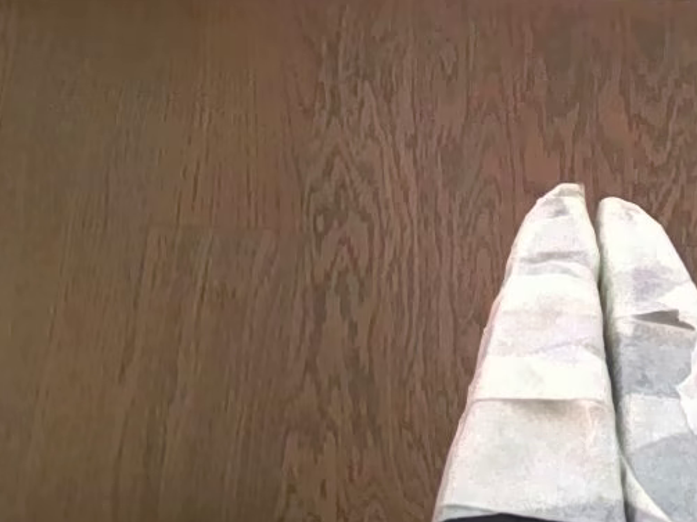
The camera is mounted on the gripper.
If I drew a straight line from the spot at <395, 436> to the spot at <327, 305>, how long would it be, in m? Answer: I'd say 0.117 metres.
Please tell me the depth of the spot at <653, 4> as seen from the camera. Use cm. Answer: Its depth is about 73.6 centimetres.
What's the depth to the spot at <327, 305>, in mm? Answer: It's about 723 millimetres away.
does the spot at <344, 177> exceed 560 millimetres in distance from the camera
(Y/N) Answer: Y
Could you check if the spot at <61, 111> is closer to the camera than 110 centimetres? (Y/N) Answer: Y
